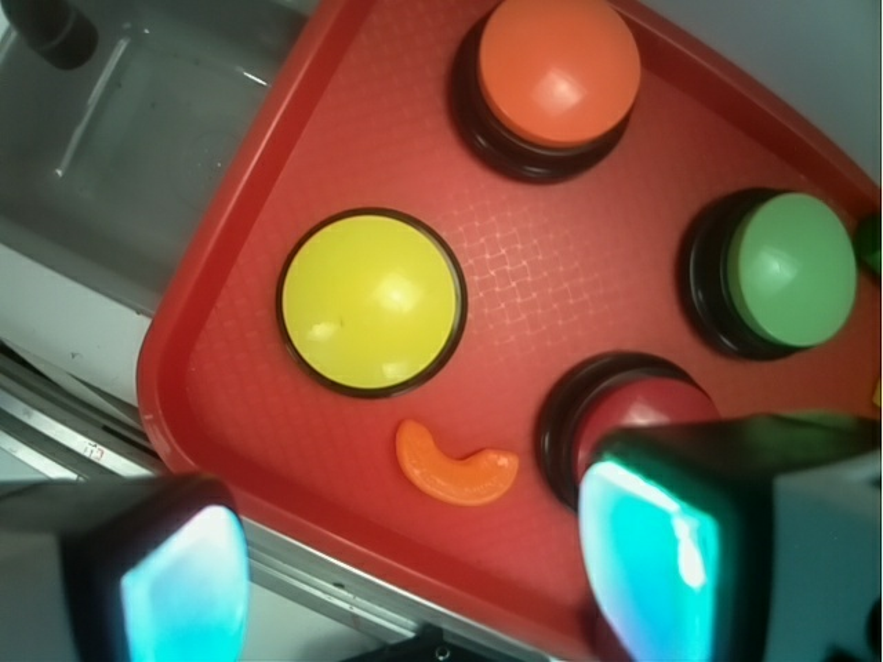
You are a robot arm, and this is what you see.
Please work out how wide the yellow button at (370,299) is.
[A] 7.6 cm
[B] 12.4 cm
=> [A]
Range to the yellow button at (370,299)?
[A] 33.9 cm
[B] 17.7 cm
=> [B]
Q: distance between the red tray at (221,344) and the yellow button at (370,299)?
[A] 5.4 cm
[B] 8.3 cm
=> [B]
